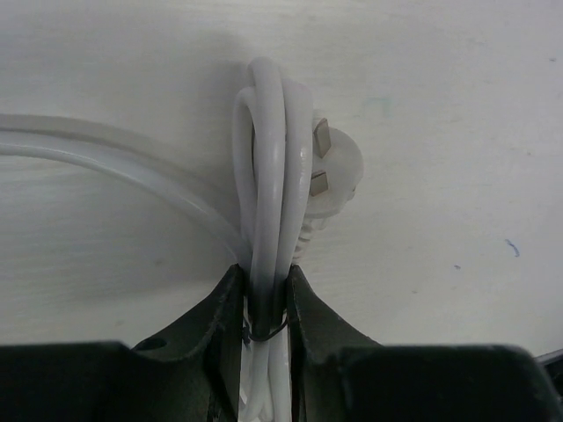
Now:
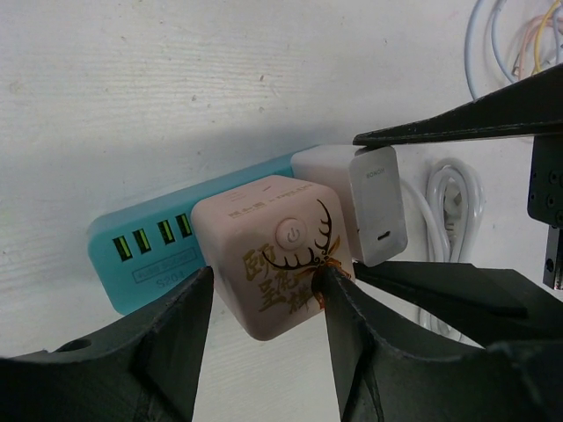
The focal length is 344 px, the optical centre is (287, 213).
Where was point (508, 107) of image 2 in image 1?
moved
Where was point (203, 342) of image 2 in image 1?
on the gripper
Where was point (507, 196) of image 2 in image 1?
out of view
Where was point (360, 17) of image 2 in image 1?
out of view
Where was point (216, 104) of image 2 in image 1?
out of view
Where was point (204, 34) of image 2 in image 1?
out of view
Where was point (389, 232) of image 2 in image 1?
moved
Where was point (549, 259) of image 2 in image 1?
moved
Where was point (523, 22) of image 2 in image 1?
out of view
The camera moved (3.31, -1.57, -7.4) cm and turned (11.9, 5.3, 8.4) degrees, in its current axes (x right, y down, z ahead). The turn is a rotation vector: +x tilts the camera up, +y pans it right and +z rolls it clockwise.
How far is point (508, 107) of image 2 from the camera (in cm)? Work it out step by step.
In image 1: it moved, so can't triangulate
Depth ≈ 10.8 cm
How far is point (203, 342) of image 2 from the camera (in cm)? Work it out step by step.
In image 1: it moves with the camera, so can't triangulate
Depth ≈ 12.7 cm
